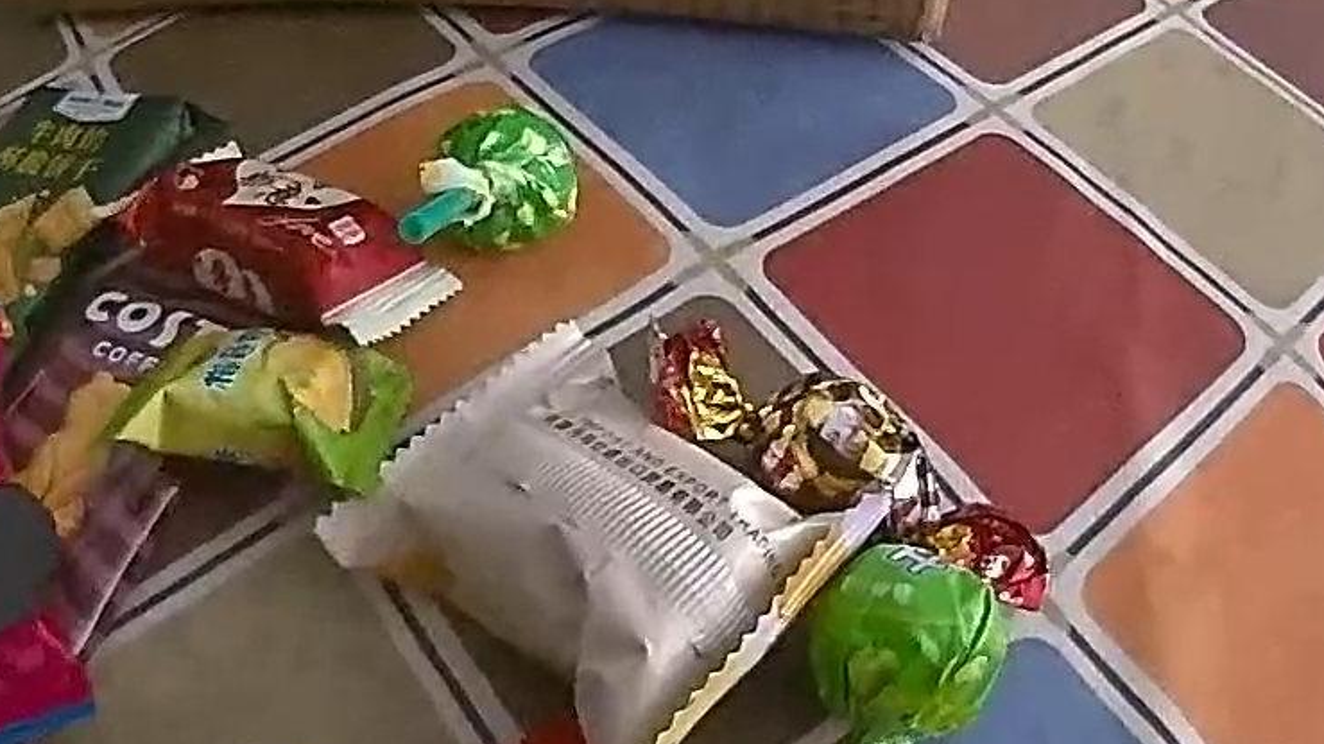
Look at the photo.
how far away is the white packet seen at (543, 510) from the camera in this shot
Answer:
Approximately 131 mm.
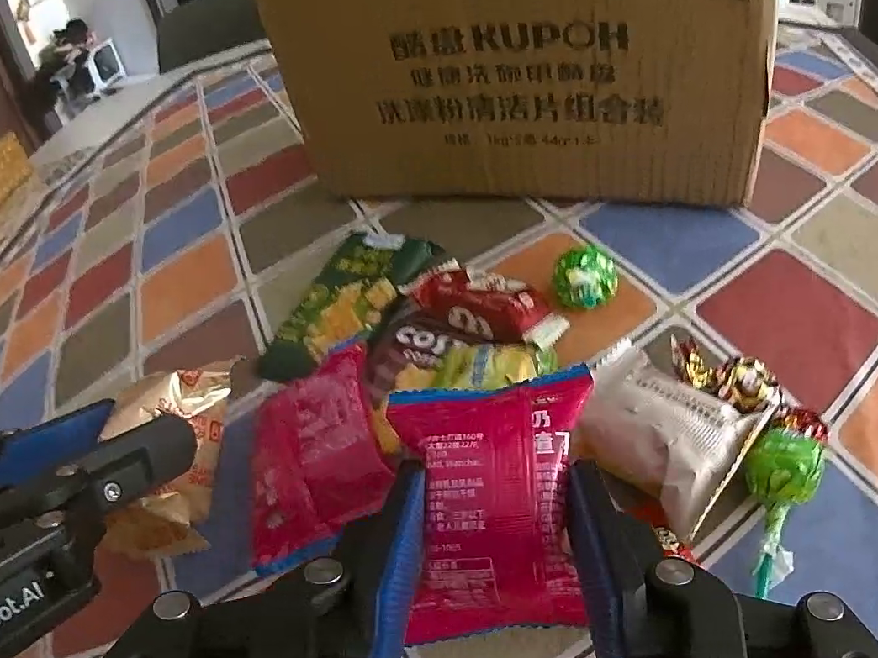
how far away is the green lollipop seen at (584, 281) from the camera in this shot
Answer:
Approximately 191 mm.
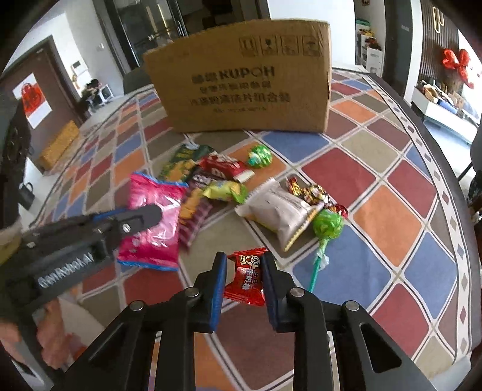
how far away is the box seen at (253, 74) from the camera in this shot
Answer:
Approximately 166 mm.
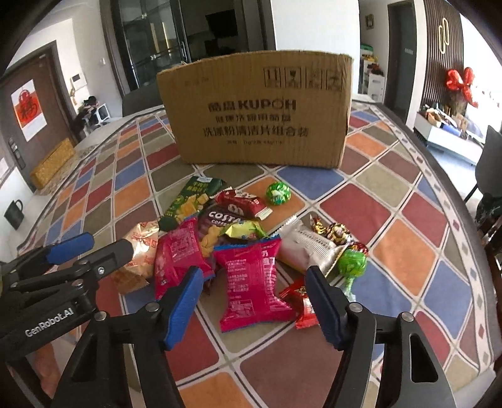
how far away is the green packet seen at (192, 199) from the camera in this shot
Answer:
Approximately 215 mm.
